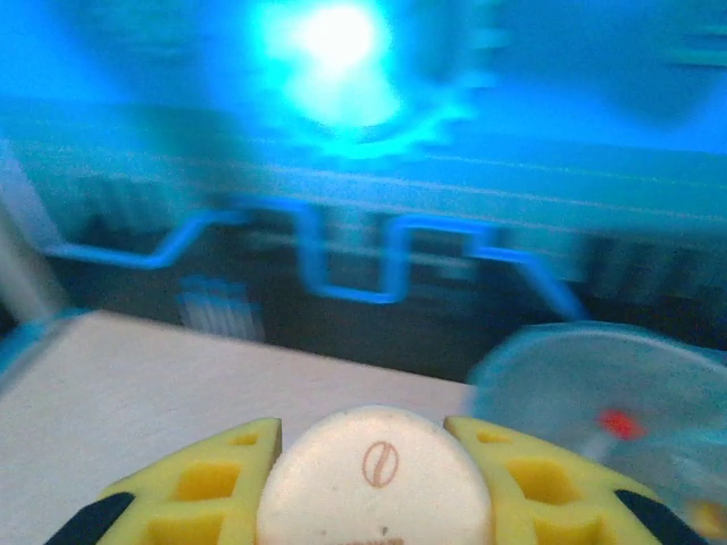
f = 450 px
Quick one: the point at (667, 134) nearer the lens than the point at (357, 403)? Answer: Yes.
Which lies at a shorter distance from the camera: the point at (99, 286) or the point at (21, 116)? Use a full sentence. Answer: Of the point at (99, 286) and the point at (21, 116), the lower depth value goes to the point at (21, 116).
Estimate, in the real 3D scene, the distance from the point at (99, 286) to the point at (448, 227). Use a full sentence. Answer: The estimated distance from the point at (448, 227) to the point at (99, 286) is 619 mm.
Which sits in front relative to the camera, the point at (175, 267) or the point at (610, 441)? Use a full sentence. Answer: Of the point at (175, 267) and the point at (610, 441), the one in front from the camera's view is the point at (610, 441).
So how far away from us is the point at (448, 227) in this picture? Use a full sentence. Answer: The distance between the lens and the point at (448, 227) is 532 mm.
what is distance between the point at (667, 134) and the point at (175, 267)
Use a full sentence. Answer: In the real scene, the point at (667, 134) and the point at (175, 267) are separated by 654 mm, point to point.
